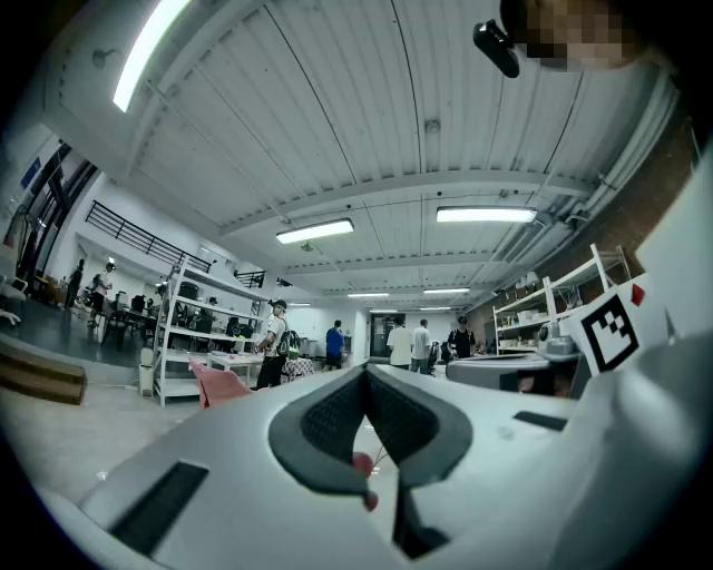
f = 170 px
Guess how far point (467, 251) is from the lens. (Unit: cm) 293.0 cm
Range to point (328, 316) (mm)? 5548 mm
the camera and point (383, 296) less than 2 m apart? no
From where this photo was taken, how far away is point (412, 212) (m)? 2.160 m
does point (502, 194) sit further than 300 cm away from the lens no
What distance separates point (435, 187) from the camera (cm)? 153.5 cm
